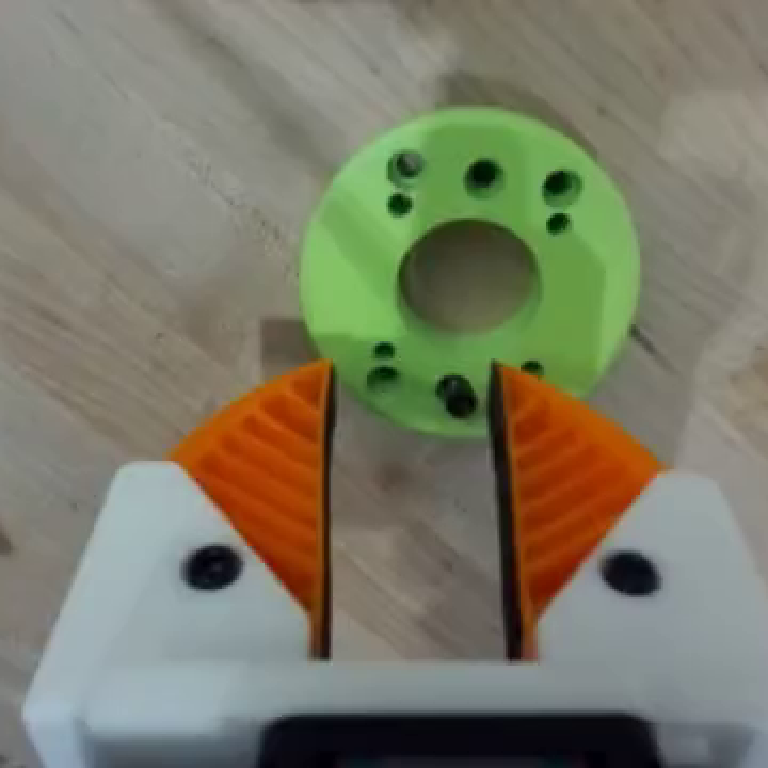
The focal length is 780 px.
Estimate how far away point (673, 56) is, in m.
0.20
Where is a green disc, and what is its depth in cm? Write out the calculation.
Pixel: (478, 163)
Edge pixels: (311, 330), (626, 207)
Size in the image = sqrt((626 - 311)^2 + (330 - 207)^2) = 338 px
Actual size: about 8.9 cm
Depth = focal length * actual size / size in the image = 780 * 8.9 / 338 = 20.5 cm
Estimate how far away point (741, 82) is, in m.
0.20
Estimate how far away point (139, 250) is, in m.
0.22
